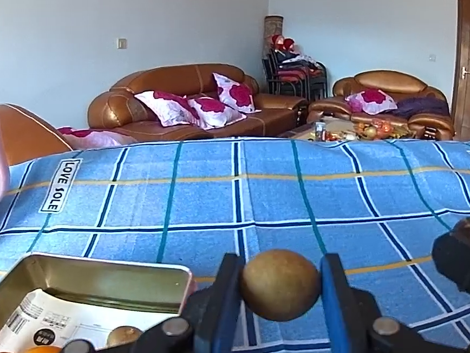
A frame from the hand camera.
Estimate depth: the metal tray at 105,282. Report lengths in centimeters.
Around 21.6 centimeters
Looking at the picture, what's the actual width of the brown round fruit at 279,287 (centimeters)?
Around 2.6 centimeters
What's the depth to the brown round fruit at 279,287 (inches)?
Around 4.1 inches
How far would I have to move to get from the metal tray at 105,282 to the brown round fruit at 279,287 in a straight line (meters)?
Around 0.177 meters
